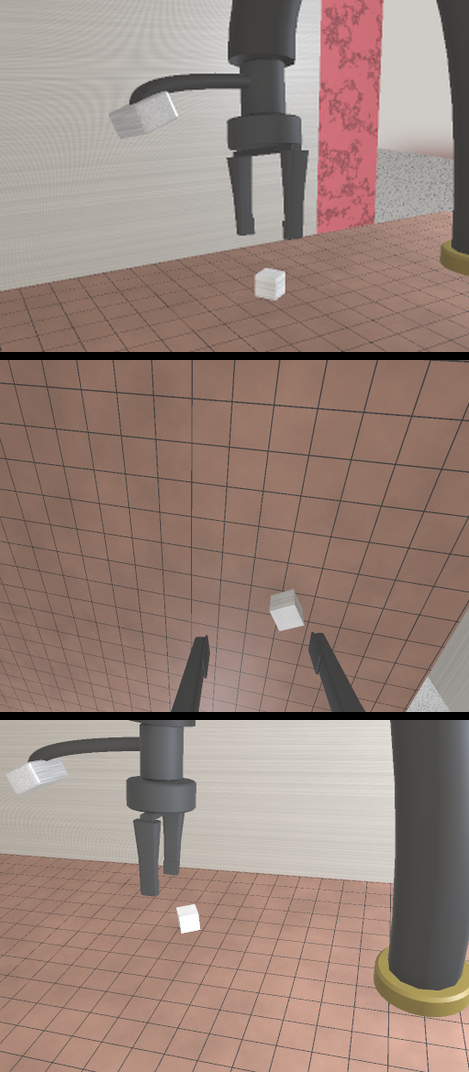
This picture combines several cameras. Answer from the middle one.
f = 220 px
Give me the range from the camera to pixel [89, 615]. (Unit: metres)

0.270 metres

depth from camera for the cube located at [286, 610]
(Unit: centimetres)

18.2 centimetres

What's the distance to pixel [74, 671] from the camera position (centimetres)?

32.0 centimetres

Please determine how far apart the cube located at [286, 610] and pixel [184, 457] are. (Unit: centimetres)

15.4 centimetres

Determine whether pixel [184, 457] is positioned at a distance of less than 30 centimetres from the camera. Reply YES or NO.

YES

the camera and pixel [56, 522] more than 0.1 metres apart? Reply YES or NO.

YES

